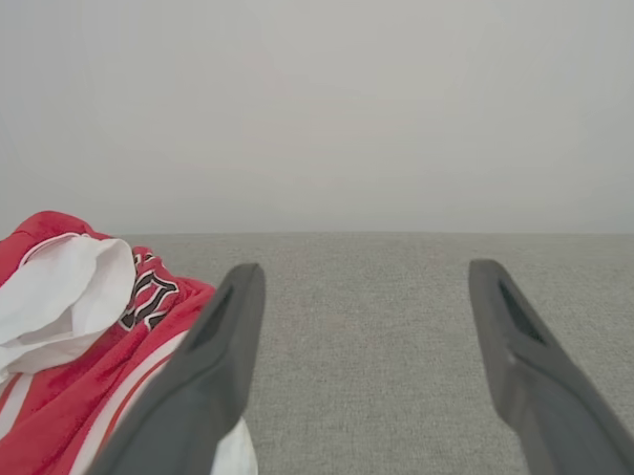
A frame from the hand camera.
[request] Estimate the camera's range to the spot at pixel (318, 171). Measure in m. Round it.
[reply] 0.62 metres
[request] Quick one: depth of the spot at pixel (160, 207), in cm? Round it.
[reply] 64 centimetres
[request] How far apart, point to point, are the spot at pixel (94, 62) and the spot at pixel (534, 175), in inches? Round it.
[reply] 21 inches
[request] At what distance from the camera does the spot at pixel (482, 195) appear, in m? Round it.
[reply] 0.63 metres
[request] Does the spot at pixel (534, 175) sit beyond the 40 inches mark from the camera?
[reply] No
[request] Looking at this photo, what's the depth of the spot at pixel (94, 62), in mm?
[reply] 557 millimetres
